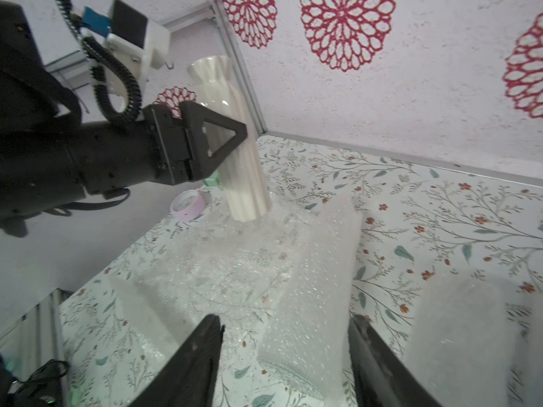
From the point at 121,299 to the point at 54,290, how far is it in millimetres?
255

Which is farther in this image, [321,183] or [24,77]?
[321,183]

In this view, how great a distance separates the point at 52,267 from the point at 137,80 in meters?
0.63

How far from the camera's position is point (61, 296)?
0.60 m

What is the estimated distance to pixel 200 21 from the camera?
0.64 m

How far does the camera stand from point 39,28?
0.45 meters

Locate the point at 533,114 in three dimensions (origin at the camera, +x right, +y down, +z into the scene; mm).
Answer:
(434, -136, 348)

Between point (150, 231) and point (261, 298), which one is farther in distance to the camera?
point (150, 231)

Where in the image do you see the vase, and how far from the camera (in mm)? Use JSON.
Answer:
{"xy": [243, 176], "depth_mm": 278}

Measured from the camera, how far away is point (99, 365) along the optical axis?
421mm

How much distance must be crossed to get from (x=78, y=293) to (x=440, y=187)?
834 mm

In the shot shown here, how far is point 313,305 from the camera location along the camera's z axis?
278 mm

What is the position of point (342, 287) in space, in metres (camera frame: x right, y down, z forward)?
(0.096, 0.104, 0.298)

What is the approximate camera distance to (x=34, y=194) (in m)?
0.16

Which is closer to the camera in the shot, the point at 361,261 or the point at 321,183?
the point at 361,261

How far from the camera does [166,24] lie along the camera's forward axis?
1.856 feet

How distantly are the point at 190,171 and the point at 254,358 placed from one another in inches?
10.65

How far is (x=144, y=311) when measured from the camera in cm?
46.6
